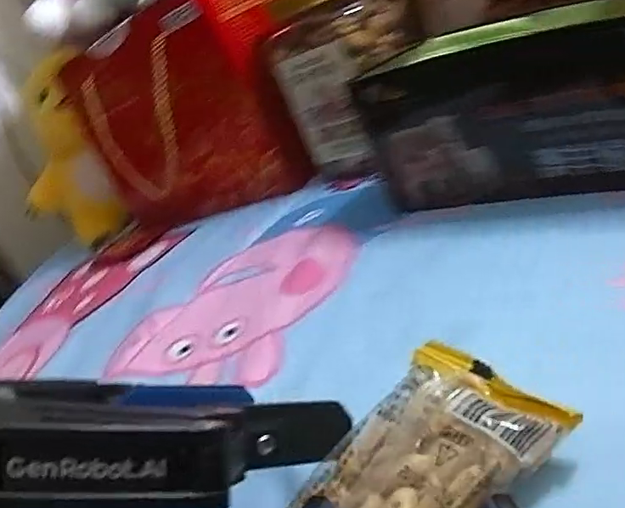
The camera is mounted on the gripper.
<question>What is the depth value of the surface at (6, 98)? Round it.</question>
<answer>about 85 cm</answer>
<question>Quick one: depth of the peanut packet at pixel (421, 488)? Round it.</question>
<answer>about 13 cm</answer>
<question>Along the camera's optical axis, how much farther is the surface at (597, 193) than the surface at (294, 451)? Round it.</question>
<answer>about 13 cm</answer>
